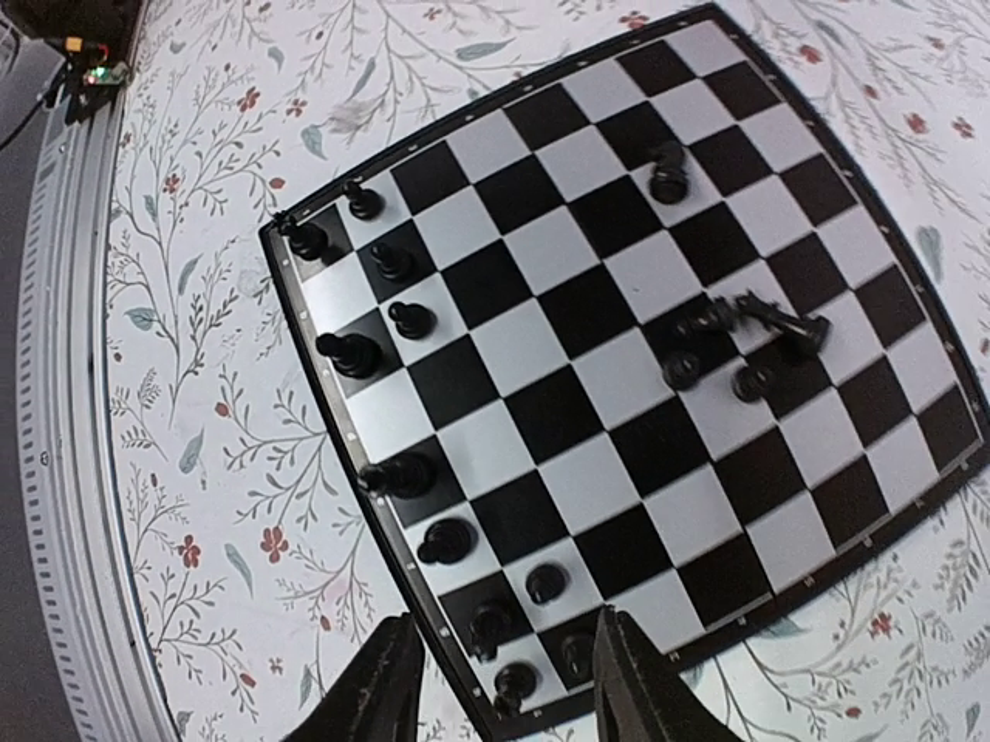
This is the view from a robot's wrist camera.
In this camera frame, is the black pawn at (x=413, y=320) above or below where the gripper is pointing, i.e. should it move up or down?
up
Moving forward 30 cm along where it's aimed, does the hand stay short of the chessboard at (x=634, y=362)? (yes/no)
no
Looking at this photo, what's the depth of the black pawn at (x=413, y=320) in cm? Number only.
21.8
Lateral offset direction of the black pawn at (x=413, y=320) relative to the TCP: left or right?
left
Check: the chessboard lies to the left of the end effector? (yes/no)
no
